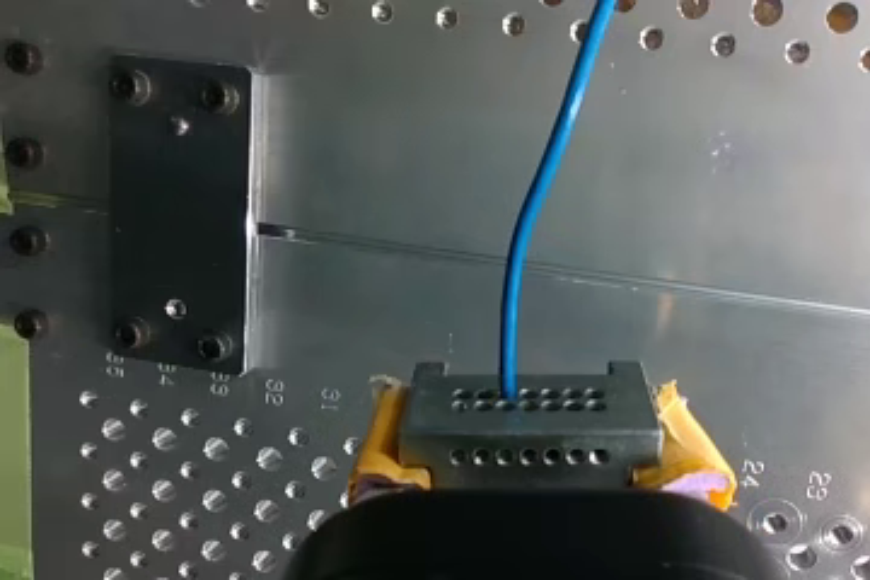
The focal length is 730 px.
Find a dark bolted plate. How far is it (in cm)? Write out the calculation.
Position in the image: (182, 211)
Edges: (176, 363), (181, 61)
Apparent size = sqrt((181 - 176)^2 + (363 - 61)^2) = 302 px
Real size: about 9.8 cm
Distance = focal length * real size / apparent size = 730 * 9.8 / 302 = 23.7 cm
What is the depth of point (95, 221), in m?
0.248
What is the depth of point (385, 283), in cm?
23.6
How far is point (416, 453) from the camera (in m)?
0.116
